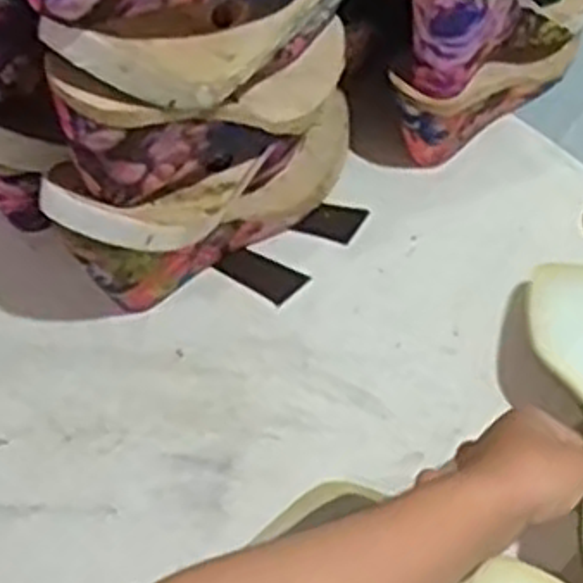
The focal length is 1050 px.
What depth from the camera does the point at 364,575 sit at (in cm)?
42.3

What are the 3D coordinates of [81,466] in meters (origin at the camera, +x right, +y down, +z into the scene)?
(-0.125, 0.105, 0.641)

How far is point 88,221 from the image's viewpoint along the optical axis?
0.588 metres

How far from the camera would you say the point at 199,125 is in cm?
57.1

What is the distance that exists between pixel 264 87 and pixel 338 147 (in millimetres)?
107

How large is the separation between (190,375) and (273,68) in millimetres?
201

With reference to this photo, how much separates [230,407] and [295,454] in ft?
0.180

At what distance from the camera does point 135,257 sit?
642 millimetres

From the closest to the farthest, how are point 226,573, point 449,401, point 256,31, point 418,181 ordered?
point 226,573, point 256,31, point 449,401, point 418,181

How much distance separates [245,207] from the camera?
719 mm

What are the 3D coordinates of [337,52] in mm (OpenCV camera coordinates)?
(30, -153, 672)

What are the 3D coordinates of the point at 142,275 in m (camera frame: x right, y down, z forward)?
(-0.092, -0.010, 0.661)

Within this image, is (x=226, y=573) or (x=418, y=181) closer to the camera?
(x=226, y=573)

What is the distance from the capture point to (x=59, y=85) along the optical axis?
0.512m

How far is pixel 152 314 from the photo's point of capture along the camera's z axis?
0.706m

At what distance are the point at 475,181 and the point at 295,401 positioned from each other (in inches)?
8.69

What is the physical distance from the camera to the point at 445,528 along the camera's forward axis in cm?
45.1

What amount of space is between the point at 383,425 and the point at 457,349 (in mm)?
73

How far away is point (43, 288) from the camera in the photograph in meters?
0.712

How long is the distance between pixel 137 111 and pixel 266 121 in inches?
4.57

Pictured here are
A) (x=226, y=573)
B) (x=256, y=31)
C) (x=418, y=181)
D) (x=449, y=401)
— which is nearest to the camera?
(x=226, y=573)
